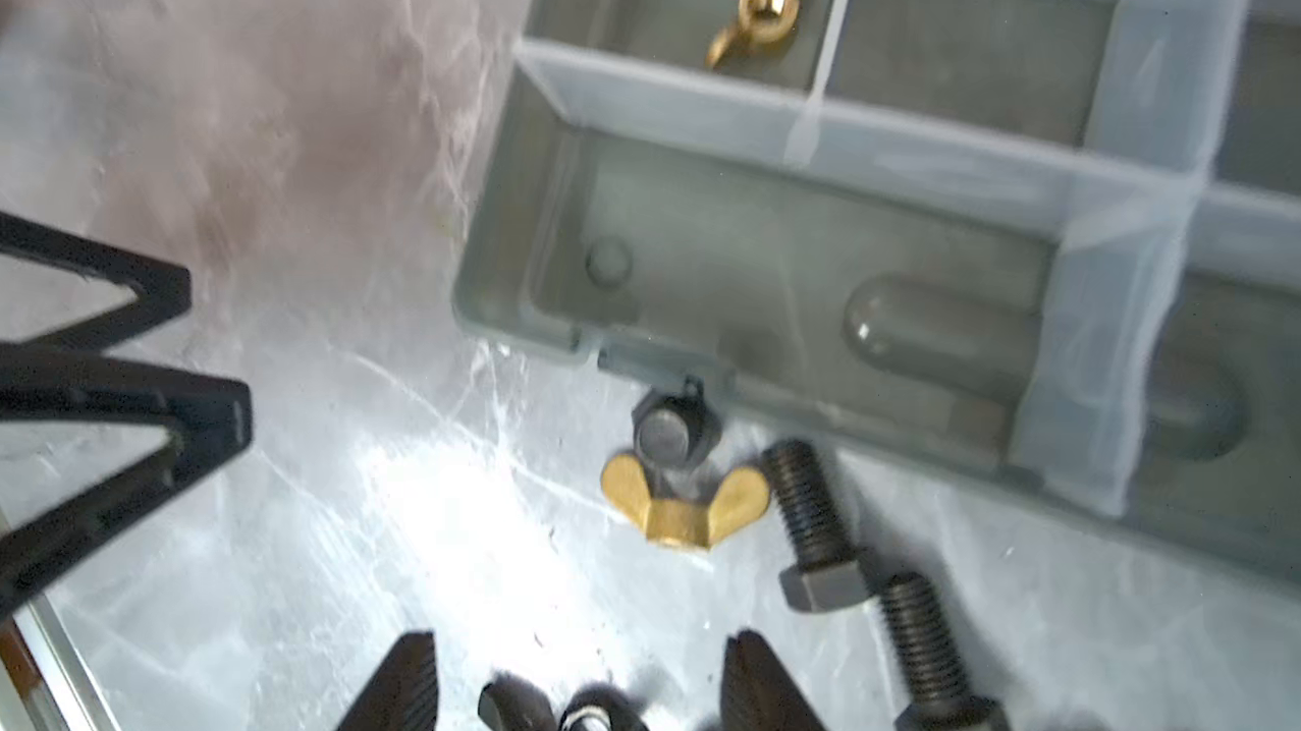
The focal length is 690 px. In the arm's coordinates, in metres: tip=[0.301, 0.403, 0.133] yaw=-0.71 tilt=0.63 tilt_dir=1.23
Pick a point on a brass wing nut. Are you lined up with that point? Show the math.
Brass wing nut: at (684, 525)
Spot straight below the gripper: (664, 511)
Error right in the image ≈ 0.005 m
Error up in the image ≈ -0.003 m
Image right, in the arm's axes = (cos(yaw), sin(yaw)) = (cos(-0.71), sin(-0.71)) = (0.758, -0.652)
Image up, in the arm's axes = (-sin(yaw), cos(yaw)) = (0.652, 0.758)
Move = error right × image right + error up × image up = 0.005 × (0.758, -0.652) + (-0.003) × (0.652, 0.758) = (0.002, -0.006) m
Goal = tip + move = (0.301, 0.403) + (0.002, -0.006) = (0.303, 0.397) m
Distance to move = √(0.002² + (-0.006)²) = 0.006 m
Lined up (within 0.02 m)? 0.006 < 0.02, so yes
